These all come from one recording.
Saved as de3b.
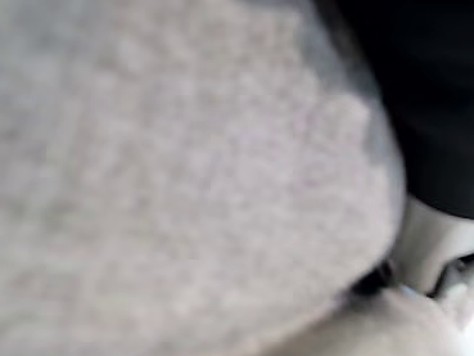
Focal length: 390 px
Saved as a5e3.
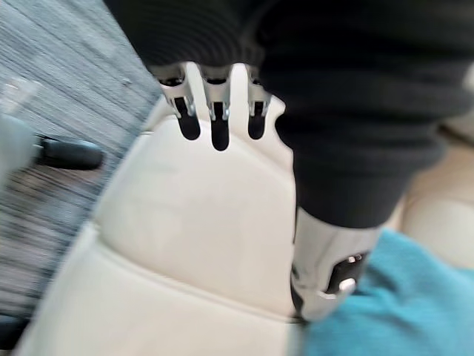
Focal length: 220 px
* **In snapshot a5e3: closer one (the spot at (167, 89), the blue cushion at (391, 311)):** The spot at (167, 89).
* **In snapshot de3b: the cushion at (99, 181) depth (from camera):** 5 cm.
